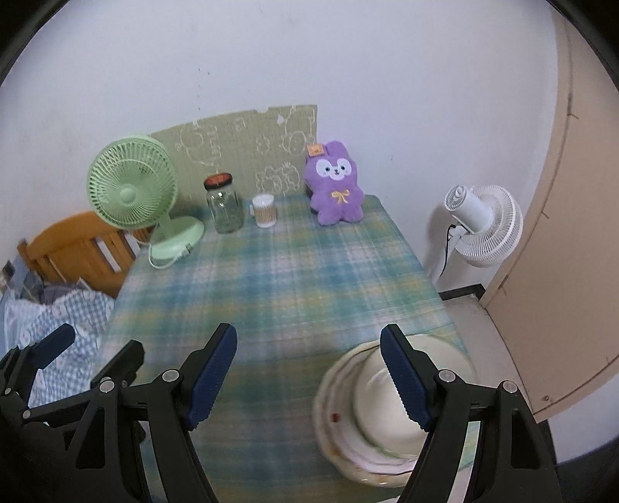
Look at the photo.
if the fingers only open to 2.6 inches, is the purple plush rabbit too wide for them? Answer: yes
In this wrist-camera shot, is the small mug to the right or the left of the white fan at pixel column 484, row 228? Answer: left
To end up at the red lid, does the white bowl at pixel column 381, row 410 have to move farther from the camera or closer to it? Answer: farther
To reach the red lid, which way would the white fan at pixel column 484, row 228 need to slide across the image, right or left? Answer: left
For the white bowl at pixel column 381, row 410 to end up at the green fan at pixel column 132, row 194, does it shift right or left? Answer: left
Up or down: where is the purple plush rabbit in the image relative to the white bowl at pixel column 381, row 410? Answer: up
